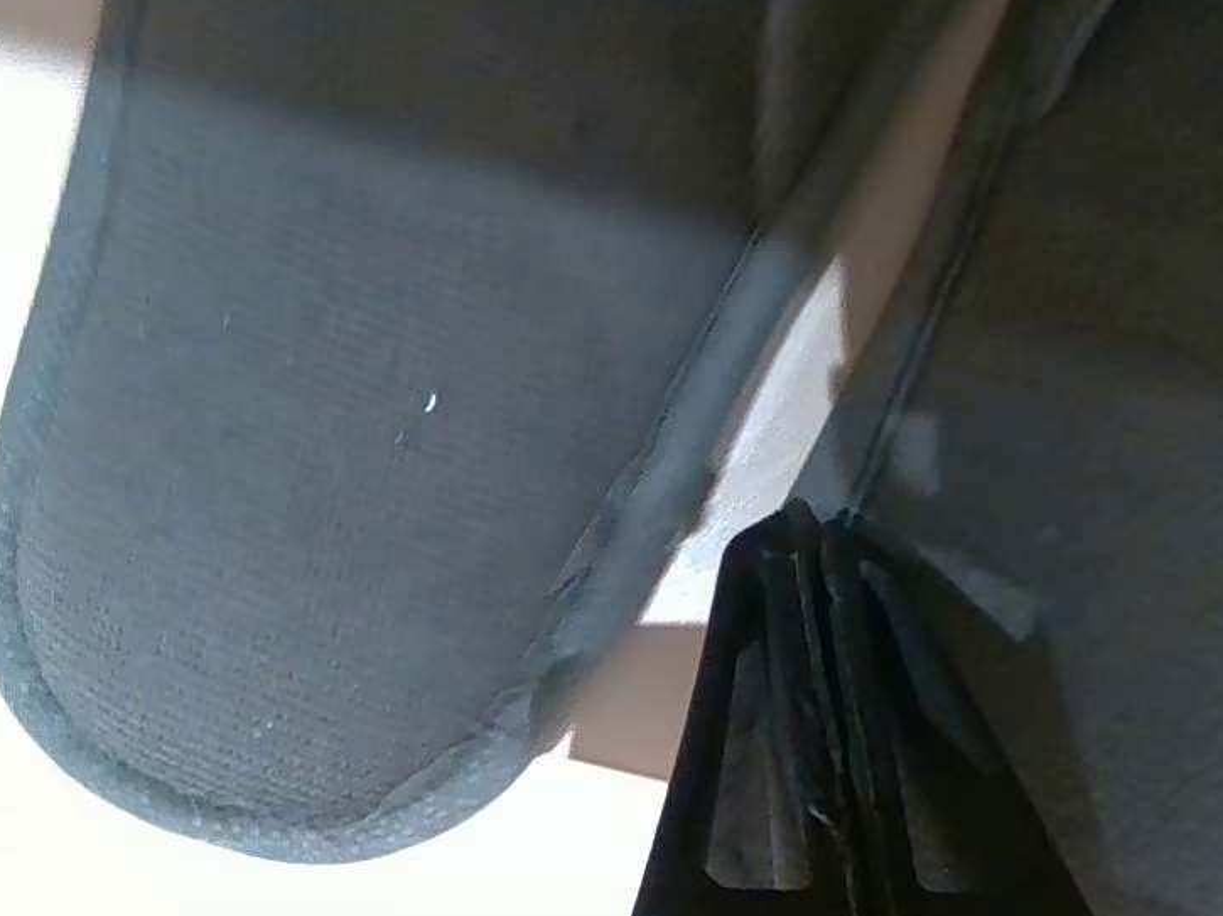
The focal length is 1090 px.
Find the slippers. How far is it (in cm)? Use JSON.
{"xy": [312, 490], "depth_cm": 13.0}
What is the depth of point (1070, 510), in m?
0.14
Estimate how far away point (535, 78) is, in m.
0.12
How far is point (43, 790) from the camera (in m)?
0.22
